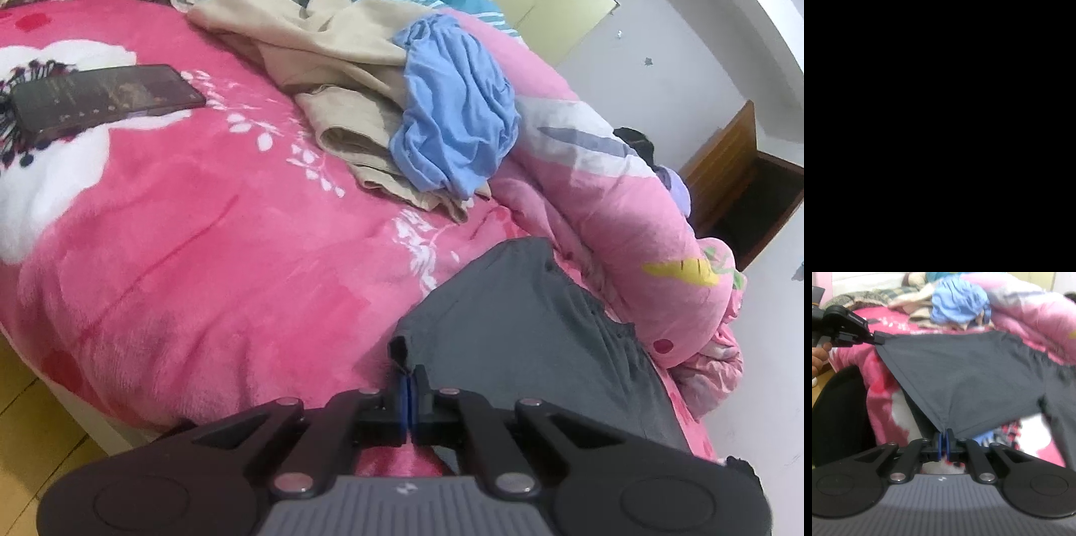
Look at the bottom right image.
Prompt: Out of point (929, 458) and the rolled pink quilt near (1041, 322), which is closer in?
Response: Point (929, 458)

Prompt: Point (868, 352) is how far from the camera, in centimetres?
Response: 25.6 centimetres

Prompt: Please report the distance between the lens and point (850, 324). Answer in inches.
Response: 7.3 inches

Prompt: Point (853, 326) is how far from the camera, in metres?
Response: 0.193 metres

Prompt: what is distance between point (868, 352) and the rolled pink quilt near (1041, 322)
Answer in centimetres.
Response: 56.6 centimetres

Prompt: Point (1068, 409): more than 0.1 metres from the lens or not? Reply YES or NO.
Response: YES

